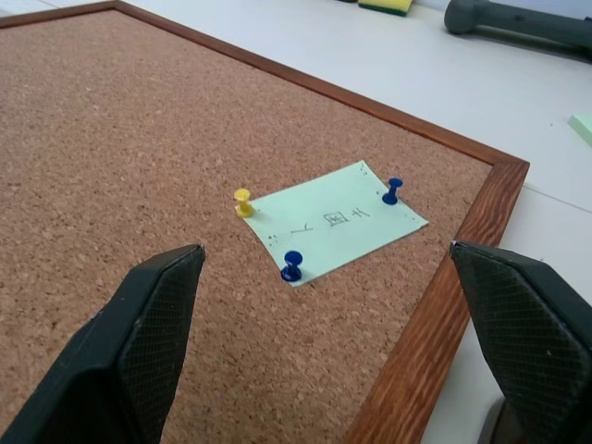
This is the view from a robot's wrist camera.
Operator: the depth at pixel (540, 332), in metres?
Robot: That's 0.066 metres.
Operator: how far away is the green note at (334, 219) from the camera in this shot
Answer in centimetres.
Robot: Roughly 16.8 centimetres from the viewpoint.
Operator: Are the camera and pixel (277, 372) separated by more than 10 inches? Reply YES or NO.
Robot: NO
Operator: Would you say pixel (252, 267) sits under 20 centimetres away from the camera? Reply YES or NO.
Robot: YES
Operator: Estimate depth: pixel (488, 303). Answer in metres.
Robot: Approximately 0.084 metres.
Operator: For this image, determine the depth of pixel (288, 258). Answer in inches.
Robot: Estimated at 5.2 inches.
